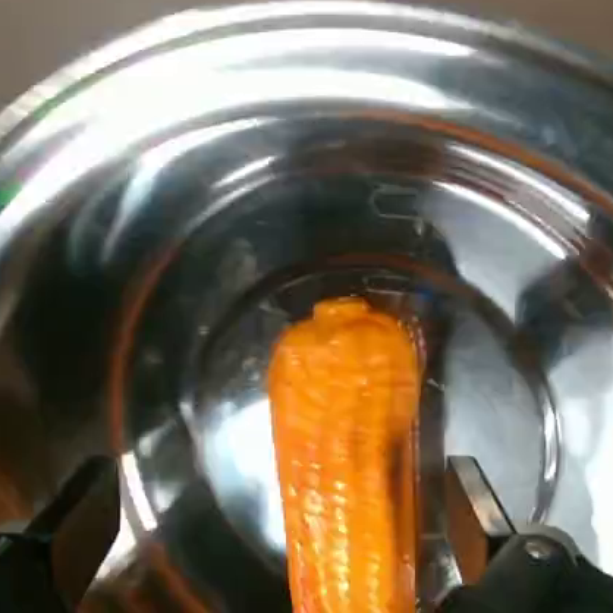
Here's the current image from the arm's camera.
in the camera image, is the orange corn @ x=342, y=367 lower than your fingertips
no
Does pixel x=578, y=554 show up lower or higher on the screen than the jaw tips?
lower
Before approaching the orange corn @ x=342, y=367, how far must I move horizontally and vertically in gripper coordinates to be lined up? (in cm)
right: 1.6 cm, then up: 2.0 cm
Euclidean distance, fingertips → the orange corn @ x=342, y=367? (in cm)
3.4 cm
